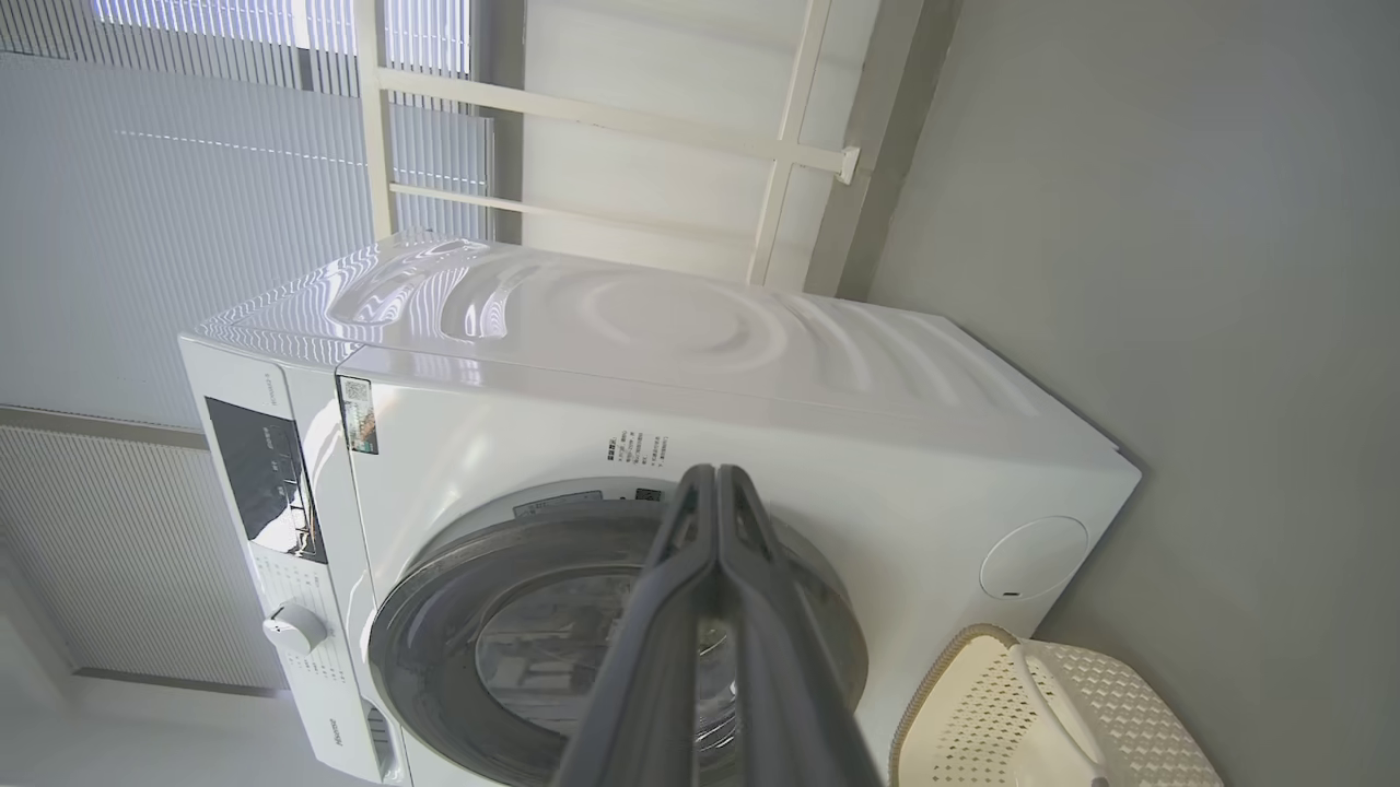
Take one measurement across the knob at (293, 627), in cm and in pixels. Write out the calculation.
Real size ≈ 5.3 cm
Endpoints: (275, 609), (314, 648)
Apparent size = sqrt((314 - 275)^2 + (648 - 609)^2) = 55 px
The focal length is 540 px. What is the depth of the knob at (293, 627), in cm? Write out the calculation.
Distance = focal length * real size / apparent size = 540 * 5.3 / 55 = 52.0 cm
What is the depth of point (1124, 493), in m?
0.496
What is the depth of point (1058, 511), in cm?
49.8
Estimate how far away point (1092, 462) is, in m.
0.477
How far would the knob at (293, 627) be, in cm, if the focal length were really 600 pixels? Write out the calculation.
Distance = focal length * real size / apparent size = 600 * 5.3 / 55 = 57.8 cm
